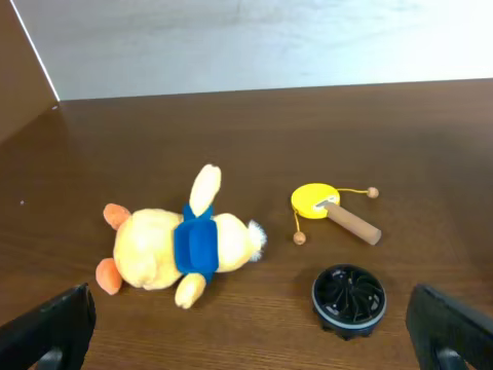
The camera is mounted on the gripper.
After a 180-degree roll of the camera about its lens axis, is the plush pictured to the right or left of the yellow disc?
Answer:
right
Which side of the yellow disc, right or left as the camera sees it, would you poke so that it slides closer to the plush?
Answer:
right
